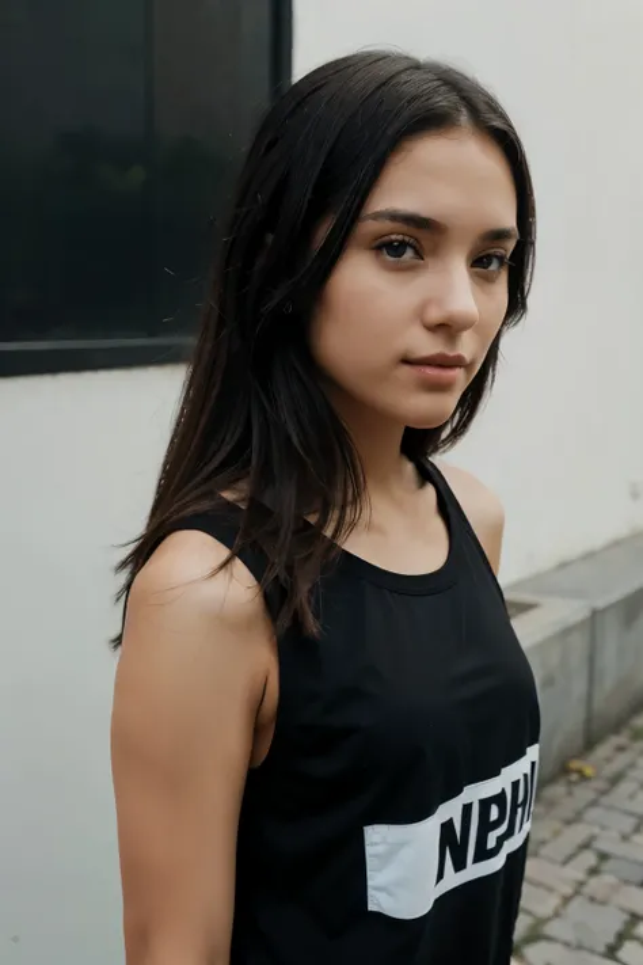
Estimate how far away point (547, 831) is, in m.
3.75
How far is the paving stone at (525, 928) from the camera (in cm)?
316.0
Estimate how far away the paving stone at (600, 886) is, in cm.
335.9
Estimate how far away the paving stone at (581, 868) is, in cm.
352.9
